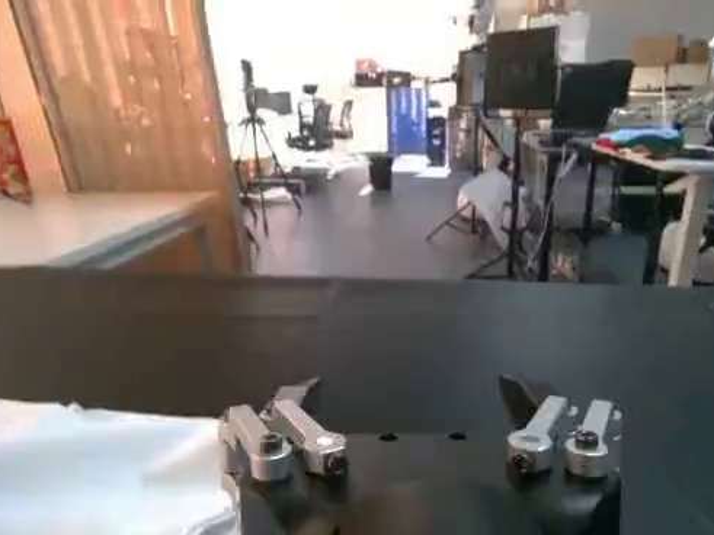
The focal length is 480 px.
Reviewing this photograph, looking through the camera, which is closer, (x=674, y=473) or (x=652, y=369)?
(x=674, y=473)

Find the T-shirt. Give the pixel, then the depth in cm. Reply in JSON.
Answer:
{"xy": [69, 467], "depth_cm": 31.3}

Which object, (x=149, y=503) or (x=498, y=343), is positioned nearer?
(x=149, y=503)

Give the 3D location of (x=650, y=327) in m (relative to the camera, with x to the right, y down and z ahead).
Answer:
(0.300, 0.061, 0.460)

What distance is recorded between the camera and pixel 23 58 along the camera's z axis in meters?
1.456

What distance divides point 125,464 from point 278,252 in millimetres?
3048

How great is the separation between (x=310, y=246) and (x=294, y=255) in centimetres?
19.9

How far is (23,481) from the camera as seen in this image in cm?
30.2

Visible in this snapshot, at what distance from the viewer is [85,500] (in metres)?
0.289

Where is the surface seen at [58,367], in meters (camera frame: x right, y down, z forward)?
(-0.277, 0.093, 0.457)

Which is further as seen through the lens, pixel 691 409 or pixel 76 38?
pixel 76 38

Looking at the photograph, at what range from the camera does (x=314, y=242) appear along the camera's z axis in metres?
3.509

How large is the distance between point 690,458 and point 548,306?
24.2 cm

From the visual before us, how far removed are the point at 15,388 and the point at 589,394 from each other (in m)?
0.483

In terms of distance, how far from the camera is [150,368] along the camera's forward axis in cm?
44.4

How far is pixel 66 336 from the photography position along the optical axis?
20.37 inches

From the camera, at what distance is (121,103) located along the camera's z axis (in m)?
1.406

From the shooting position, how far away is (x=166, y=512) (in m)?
0.278
